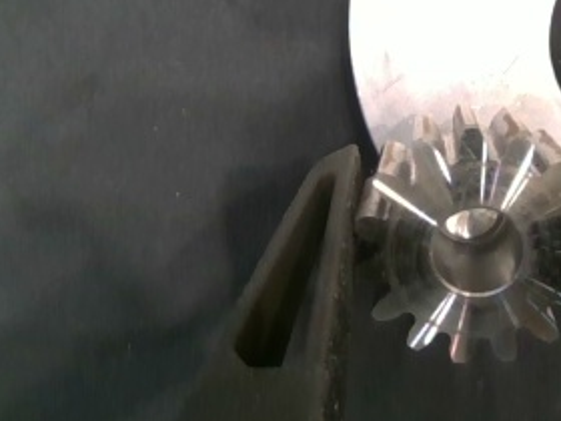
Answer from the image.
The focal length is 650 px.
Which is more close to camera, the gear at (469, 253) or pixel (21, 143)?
Going with the gear at (469, 253).
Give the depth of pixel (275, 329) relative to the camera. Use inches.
4 in, roughly.
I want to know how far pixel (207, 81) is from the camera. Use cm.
About 16 cm.
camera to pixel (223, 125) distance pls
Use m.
Around 0.16 m.
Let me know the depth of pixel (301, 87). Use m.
I'd say 0.16 m.
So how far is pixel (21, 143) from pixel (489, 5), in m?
Straight line: 0.12 m.
